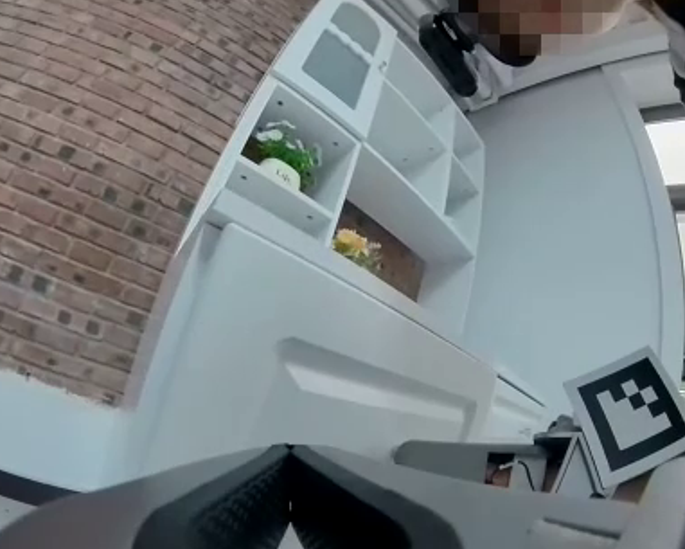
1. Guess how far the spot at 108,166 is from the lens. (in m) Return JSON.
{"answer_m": 0.573}
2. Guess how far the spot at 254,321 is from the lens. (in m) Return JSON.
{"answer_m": 0.149}
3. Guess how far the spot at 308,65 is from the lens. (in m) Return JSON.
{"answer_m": 0.635}
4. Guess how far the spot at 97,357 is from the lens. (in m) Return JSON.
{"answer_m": 0.519}
